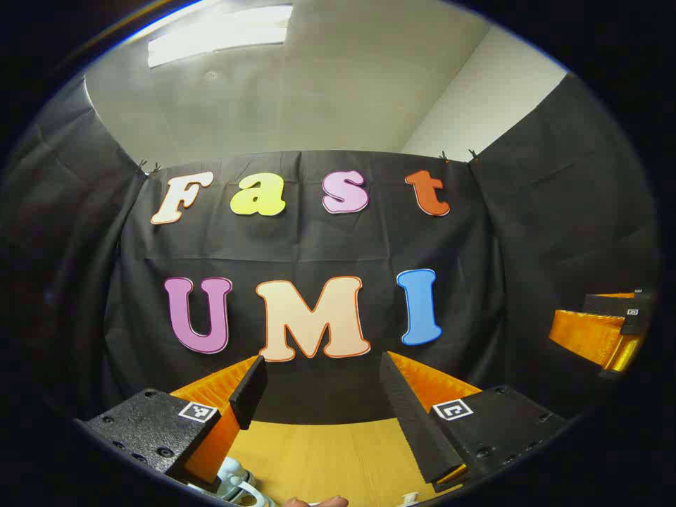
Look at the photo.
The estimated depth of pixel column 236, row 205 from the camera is 815 millimeters.
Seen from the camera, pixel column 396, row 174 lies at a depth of 957 millimeters.
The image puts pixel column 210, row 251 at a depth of 721 millimeters.
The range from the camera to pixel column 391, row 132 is 2250 millimeters.
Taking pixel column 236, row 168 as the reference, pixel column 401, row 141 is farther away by 1488 millimeters.
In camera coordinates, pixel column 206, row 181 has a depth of 853 millimeters.
